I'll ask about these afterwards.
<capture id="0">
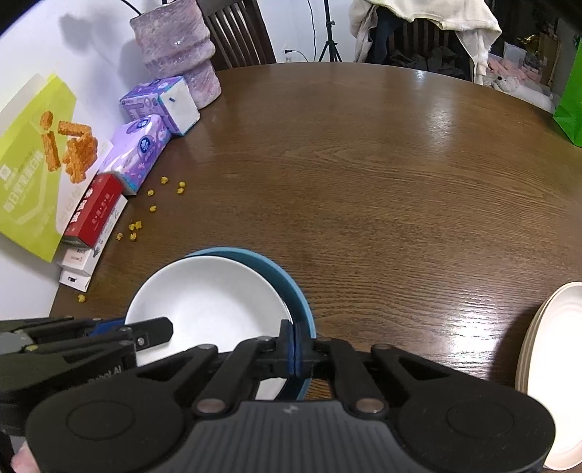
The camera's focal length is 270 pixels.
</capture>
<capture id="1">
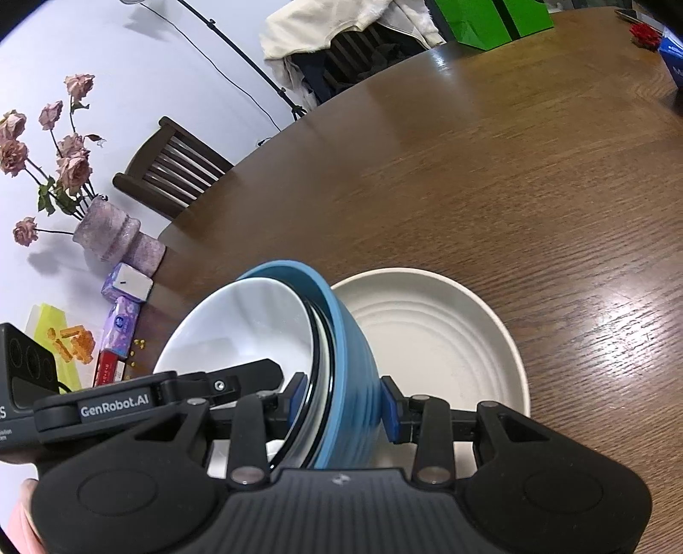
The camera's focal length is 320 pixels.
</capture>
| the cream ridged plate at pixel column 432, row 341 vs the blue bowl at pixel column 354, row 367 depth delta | 92 millimeters |
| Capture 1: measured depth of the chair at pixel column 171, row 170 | 927 millimeters |
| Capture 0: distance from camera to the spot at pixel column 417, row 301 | 237 millimeters |
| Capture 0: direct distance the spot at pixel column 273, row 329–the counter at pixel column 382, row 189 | 223 millimeters |
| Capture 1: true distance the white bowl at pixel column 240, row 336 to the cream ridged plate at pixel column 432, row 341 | 120 millimeters |
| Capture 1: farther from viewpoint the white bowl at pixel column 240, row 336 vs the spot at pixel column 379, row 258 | The spot at pixel column 379, row 258 |
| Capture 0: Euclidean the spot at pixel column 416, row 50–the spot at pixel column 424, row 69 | 143 millimeters |
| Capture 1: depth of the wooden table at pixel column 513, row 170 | 242 millimeters |
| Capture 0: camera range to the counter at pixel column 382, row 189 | 300 millimeters |
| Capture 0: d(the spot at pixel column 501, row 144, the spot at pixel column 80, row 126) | 654 millimeters |
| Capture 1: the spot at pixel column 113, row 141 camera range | 744 millimeters |
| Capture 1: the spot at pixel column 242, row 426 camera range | 76 millimeters |
